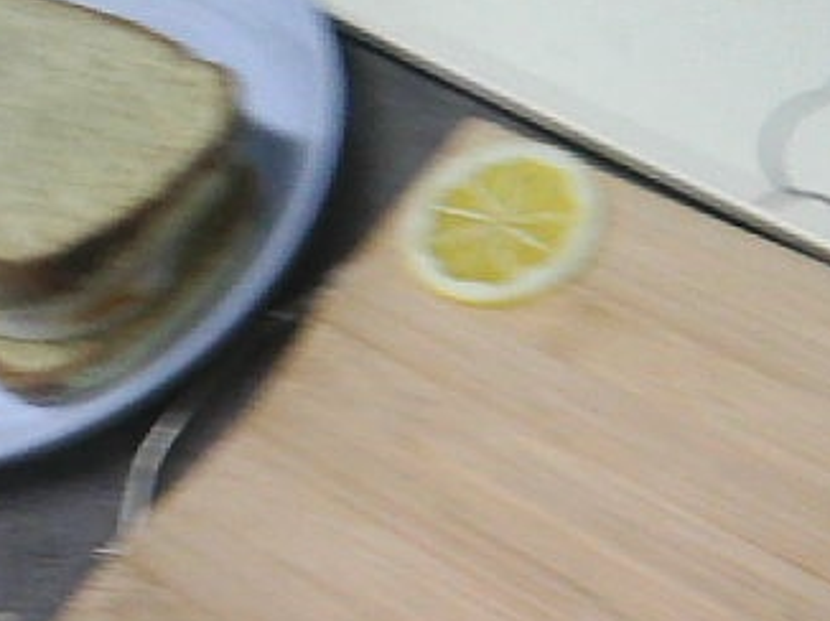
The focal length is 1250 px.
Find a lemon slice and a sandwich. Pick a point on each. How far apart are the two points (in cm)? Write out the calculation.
Lemon slice: pixel (502, 222), depth ≈ 37.7 cm
Sandwich: pixel (21, 159), depth ≈ 36.1 cm
Offset across the image ≈ 13.9 cm
Depth offset = 37.7 - 36.1 = 1.6 cm
Straight-line distance = √(offset across the image² + depth offset²) = √(13.9² + 1.6²) = 14.0 cm
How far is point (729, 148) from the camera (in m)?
0.40
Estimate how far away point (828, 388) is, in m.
0.34
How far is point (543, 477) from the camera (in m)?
0.34
